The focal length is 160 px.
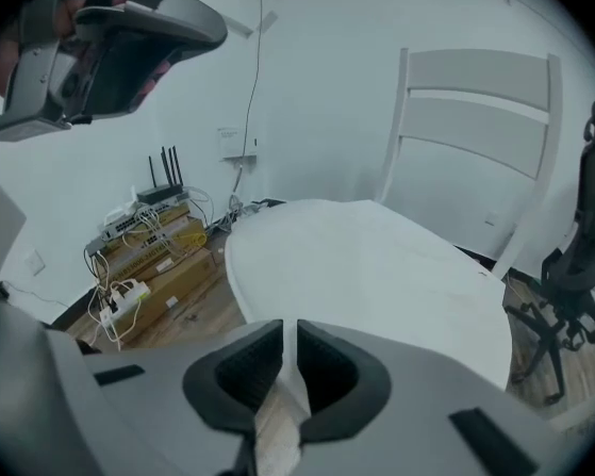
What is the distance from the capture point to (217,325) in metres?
0.516

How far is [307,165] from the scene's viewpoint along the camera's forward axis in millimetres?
1116

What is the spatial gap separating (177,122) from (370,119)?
1083 millimetres

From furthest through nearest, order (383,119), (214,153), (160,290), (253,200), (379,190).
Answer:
(253,200), (214,153), (383,119), (160,290), (379,190)

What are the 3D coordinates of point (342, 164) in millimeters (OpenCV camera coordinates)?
(300, -493, 1011)

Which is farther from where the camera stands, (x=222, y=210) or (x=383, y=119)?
(x=222, y=210)

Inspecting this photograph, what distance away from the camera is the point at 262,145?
1.159 m

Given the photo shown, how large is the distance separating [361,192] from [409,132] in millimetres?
779

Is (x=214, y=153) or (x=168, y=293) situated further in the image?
(x=214, y=153)

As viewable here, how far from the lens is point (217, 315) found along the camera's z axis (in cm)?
54.9

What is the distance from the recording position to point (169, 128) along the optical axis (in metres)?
0.604

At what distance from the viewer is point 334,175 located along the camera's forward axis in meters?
1.069

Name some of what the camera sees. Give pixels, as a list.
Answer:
- backrest [470,101]

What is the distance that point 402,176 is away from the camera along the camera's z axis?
87.4 centimetres

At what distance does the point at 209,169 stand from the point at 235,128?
0.330 meters

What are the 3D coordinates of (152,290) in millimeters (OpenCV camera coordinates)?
(-566, 199, 474)

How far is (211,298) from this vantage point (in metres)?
0.611

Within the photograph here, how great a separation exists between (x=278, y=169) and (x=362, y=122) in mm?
692
